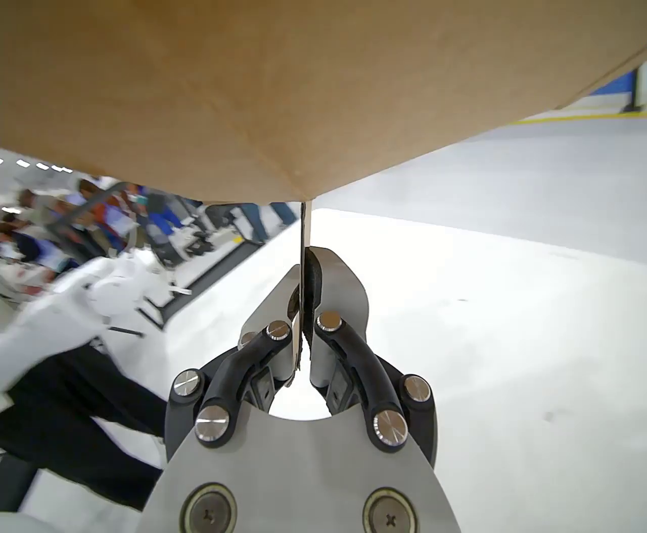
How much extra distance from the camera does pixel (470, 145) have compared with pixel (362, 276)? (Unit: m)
1.69 m.
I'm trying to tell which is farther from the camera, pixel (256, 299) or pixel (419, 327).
I think pixel (256, 299).
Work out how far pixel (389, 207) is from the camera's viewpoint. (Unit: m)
Somewhere near 2.07 m.
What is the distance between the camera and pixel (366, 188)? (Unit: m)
It's about 2.57 m away.
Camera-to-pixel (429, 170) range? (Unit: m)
I'd estimate 2.17 m.
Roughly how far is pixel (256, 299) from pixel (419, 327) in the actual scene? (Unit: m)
Best guess: 0.37 m.
